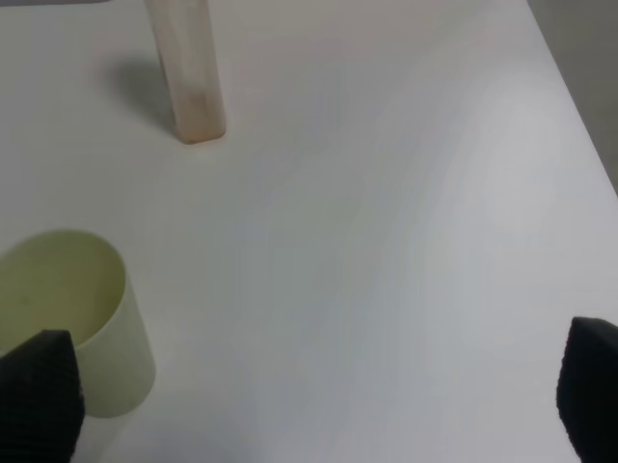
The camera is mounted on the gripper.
The camera is separated from the surface at <516, 250> by 0.442 m.
Of the pair the surface at <449, 287> and the surface at <529, 24>, the one farther out is the surface at <529, 24>.
From where the picture was taken, the surface at <209, 112> is about 0.482 m away.
The surface at <401, 219> has a depth from the camera of 0.456 m.
Between the surface at <8, 302> and the surface at <438, 53>, the one that lies farther from the camera is the surface at <438, 53>.
Measured point to point, the surface at <401, 219> and the surface at <8, 302> are 0.275 m apart.
